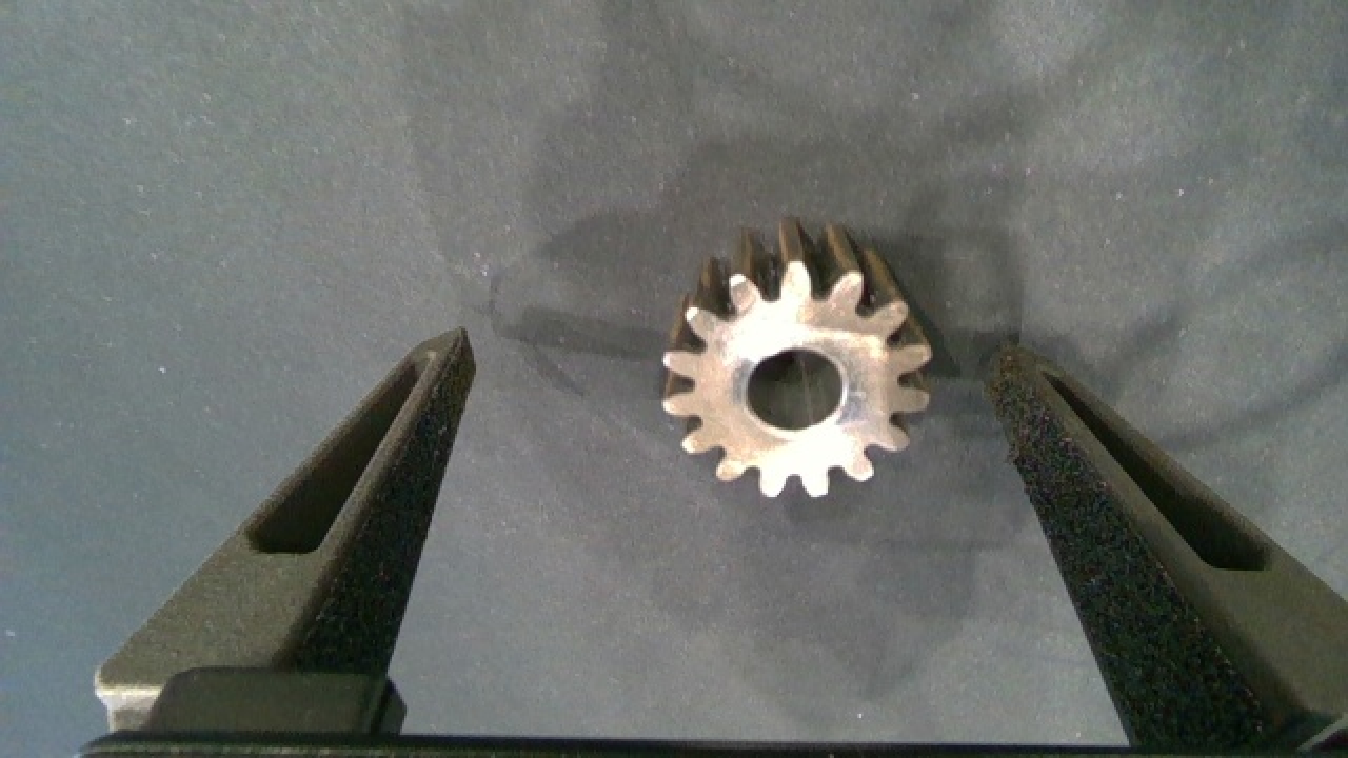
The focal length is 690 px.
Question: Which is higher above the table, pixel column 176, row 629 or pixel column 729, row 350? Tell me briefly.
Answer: It's pixel column 176, row 629.

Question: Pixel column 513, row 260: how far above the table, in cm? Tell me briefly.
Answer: It's 0.0 centimetres up.

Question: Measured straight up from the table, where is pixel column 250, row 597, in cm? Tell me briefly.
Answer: It's 7.5 centimetres up.

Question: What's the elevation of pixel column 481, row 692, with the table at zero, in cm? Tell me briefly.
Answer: Its height is 0.0 centimetres.

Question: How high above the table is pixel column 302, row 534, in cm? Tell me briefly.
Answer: It's 6.2 centimetres up.

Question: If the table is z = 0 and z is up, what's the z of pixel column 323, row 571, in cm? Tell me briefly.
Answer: Its height is 7.1 centimetres.

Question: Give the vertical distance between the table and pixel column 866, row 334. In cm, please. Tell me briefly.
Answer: It's 2.4 centimetres up.

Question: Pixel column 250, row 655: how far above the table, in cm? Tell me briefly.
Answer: Its height is 8.1 centimetres.

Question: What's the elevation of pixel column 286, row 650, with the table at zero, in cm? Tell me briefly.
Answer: It's 8.0 centimetres up.

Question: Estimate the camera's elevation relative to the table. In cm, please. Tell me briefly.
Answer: It's 12.1 centimetres up.

